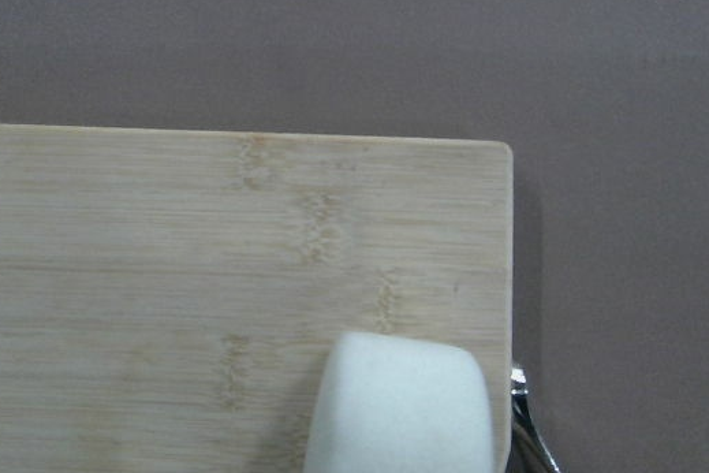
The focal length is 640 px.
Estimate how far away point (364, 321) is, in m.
0.166
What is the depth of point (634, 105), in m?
0.187
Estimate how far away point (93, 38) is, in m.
0.192
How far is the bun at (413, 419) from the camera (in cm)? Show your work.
Real size ≈ 3.8 cm
Endpoints: (313, 419), (492, 419)
Size in the image = 492 − 313 = 179 px
Depth = focal length × real size ÷ size in the image = 640 × 3.8 ÷ 179 = 13.6 cm
